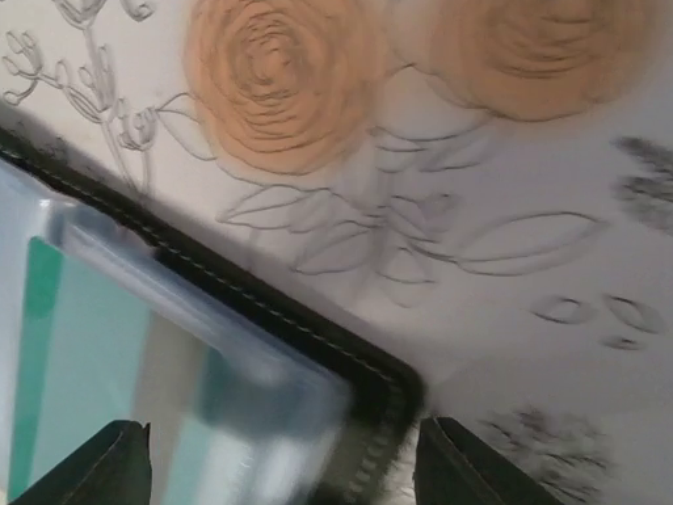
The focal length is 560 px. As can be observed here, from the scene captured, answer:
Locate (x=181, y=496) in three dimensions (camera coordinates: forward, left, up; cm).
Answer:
(11.1, 3.1, -4.9)

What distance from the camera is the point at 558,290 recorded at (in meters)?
0.084

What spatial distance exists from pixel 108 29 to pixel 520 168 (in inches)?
3.25

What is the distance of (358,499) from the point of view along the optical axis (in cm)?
10.4

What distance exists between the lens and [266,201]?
10.2 centimetres

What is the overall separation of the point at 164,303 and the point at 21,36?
7.2 centimetres

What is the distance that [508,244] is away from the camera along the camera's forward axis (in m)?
0.086

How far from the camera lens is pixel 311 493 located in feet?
0.340

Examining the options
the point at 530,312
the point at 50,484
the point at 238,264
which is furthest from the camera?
the point at 238,264

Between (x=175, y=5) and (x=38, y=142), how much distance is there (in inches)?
1.99

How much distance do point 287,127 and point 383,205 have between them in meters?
0.021

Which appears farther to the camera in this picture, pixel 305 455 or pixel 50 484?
pixel 305 455

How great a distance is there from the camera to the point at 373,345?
9.9 cm

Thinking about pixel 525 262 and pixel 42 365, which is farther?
pixel 42 365

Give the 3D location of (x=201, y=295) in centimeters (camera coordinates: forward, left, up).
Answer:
(10.2, 2.5, -0.8)

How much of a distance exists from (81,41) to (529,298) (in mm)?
99

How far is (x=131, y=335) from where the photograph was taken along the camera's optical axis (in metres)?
0.106

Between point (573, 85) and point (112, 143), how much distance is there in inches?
3.39

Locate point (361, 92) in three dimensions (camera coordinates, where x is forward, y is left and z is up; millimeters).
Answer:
(90, -4, 25)

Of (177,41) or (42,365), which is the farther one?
(42,365)

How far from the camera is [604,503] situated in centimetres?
8.9

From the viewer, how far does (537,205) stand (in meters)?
0.083

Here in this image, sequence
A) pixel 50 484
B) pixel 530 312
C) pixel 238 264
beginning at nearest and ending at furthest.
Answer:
1. pixel 50 484
2. pixel 530 312
3. pixel 238 264
